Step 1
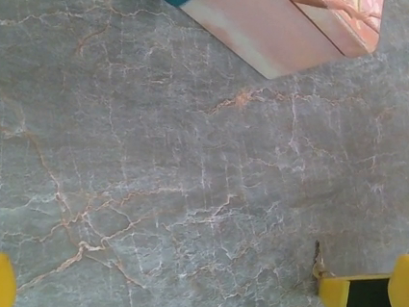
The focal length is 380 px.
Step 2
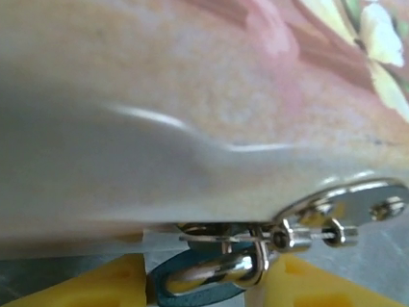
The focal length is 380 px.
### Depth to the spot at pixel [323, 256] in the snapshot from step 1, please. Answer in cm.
32.6 centimetres

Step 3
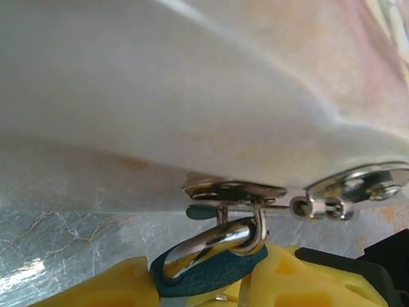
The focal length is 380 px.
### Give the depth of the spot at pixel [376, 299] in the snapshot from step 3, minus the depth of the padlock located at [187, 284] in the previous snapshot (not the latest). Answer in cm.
5.8 centimetres

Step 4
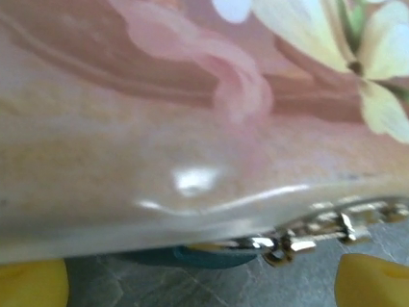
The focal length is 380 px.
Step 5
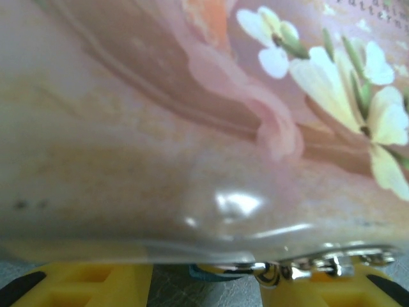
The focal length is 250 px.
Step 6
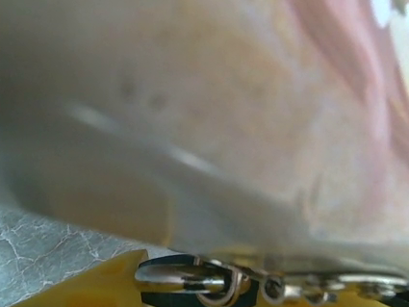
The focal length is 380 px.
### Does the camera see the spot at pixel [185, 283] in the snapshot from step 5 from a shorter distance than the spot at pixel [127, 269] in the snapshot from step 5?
no

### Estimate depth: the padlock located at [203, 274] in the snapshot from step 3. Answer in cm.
7.8 centimetres

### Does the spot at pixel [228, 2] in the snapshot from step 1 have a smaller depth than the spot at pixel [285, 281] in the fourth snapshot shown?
no

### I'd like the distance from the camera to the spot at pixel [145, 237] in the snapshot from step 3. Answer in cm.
22.5 centimetres

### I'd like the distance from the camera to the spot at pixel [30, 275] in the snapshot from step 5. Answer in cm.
6.3 centimetres

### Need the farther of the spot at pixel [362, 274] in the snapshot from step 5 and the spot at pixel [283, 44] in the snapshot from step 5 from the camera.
the spot at pixel [362, 274] in the snapshot from step 5

